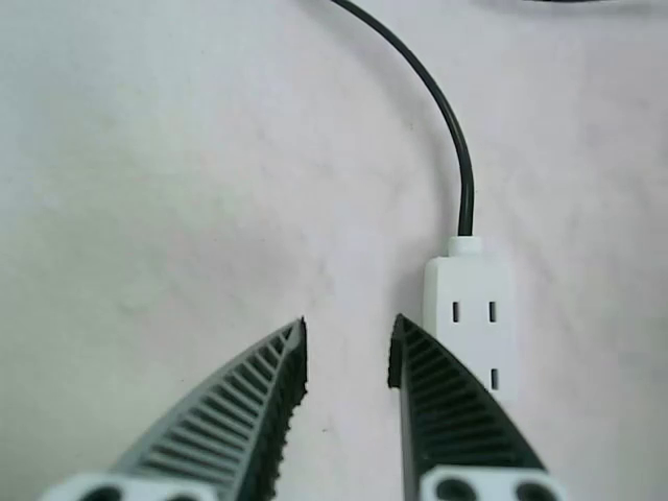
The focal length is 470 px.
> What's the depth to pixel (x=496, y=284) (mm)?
155 millimeters
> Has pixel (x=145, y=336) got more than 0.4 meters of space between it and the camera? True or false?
False
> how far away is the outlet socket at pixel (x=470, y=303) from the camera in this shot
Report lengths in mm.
155 millimeters
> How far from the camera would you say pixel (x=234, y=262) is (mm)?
181 millimeters
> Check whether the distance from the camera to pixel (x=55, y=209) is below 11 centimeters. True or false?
False
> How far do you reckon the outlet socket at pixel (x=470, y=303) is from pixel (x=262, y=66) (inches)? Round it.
5 inches
